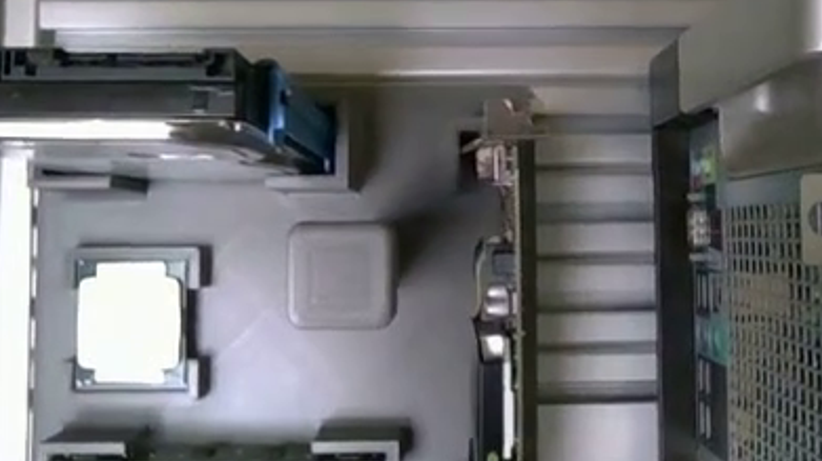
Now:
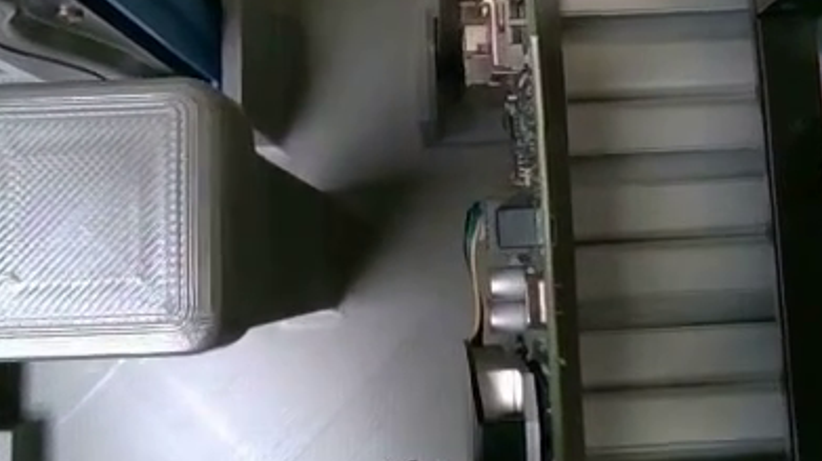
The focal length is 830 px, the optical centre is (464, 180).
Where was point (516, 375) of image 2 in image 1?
[499, 338]
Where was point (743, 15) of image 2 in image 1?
[648, 120]
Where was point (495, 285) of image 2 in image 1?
[490, 292]
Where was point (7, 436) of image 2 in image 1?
[195, 363]
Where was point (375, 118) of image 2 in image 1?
[418, 176]
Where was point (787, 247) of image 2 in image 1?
[663, 267]
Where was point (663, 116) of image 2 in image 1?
[597, 181]
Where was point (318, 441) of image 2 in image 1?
[378, 372]
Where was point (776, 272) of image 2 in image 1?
[656, 279]
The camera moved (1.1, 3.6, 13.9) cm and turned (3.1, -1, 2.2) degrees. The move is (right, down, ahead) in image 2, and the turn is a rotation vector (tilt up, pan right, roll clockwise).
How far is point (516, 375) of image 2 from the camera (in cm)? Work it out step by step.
In image 1: (499, 338)
Lens distortion: small
With the camera's turn undone = (499, 338) rotated by (-3.1, 1, -2.2) degrees = (521, 383)
Parallax in y = 383 - 375 = 8 px, too small to triangulate
Depth ~ 14.5 cm
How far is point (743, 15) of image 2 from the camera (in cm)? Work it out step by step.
In image 1: (648, 120)
Lens distortion: small
With the camera's turn undone = (648, 120) rotated by (-3.1, 1, -2.2) degrees = (661, 158)
Parallax in y = 158 - 15 = 143 px
Pixels from centre = 158 - 180 = -22 px
Depth = (focal length * move down - pixels from centre * move ahead) / parallax = (830 * 3.6 - (-22) * 13.9) / 143 = (2988 - (-305.8)) / 143 = 3293.8 / 143 = 23.0 cm
